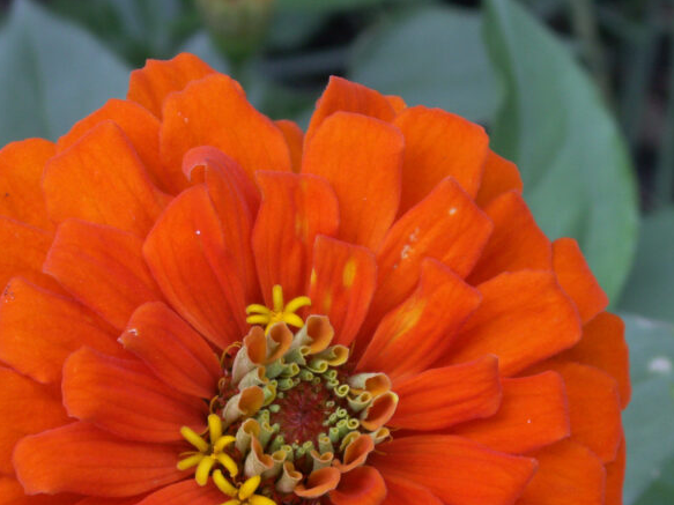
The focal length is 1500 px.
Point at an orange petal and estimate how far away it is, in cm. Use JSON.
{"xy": [91, 463], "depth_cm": 16.9}
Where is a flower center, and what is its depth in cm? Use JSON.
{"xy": [287, 415], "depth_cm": 19.2}
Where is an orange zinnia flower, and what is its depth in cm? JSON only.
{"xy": [258, 452], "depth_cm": 18.1}
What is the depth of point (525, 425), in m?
0.174
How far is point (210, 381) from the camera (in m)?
0.187
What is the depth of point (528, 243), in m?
0.182
